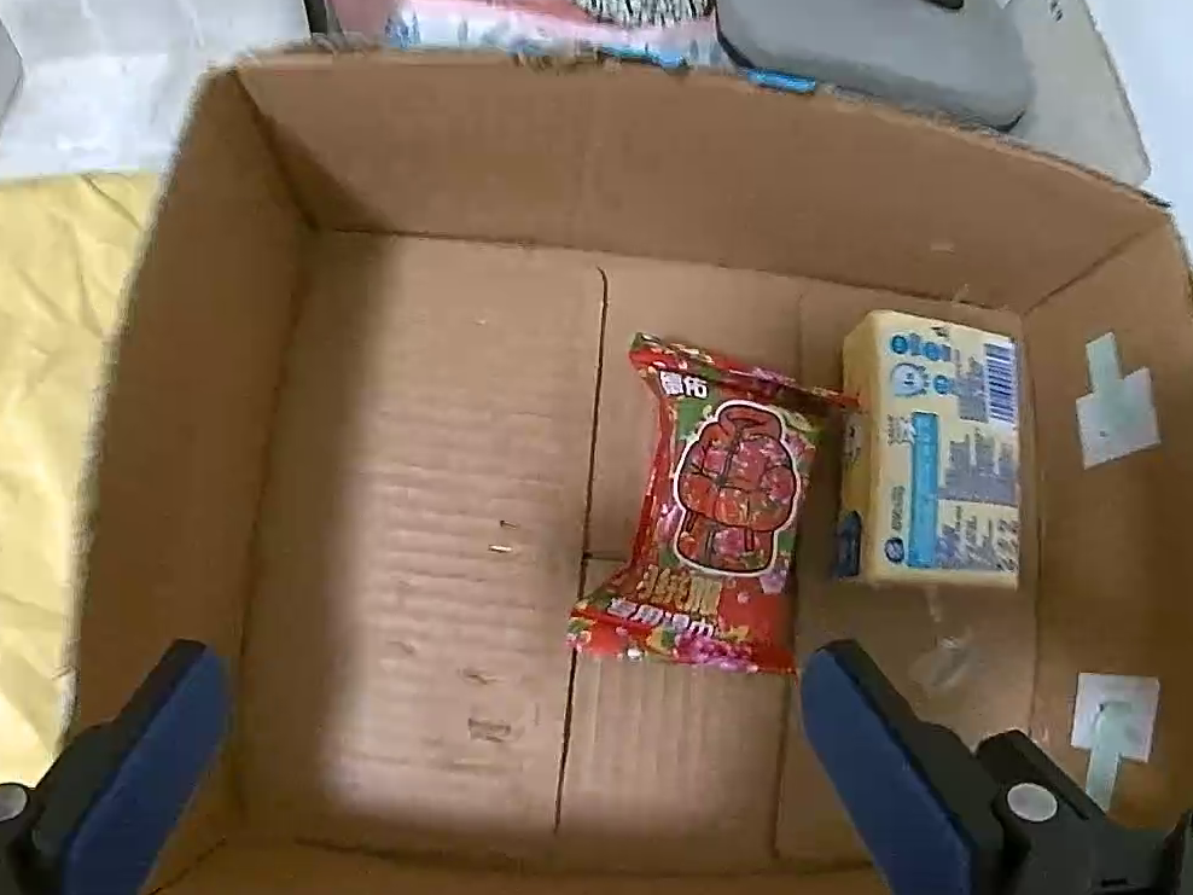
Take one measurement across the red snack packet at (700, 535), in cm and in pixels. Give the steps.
Real size ≈ 10.4 cm
Endpoints: (678, 663), (731, 359)
Size in pixels = √((731 − 678)² + (663 − 359)²) = 309 px
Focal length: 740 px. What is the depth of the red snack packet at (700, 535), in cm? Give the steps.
Depth = focal length × real size ÷ size in pixels = 740 × 10.4 ÷ 309 = 24.9 cm
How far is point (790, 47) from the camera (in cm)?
69.3
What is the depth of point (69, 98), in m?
0.672
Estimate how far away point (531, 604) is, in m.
0.257
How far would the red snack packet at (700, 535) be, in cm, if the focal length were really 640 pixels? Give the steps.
Depth = focal length × real size ÷ size in pixels = 640 × 10.4 ÷ 309 = 21.5 cm
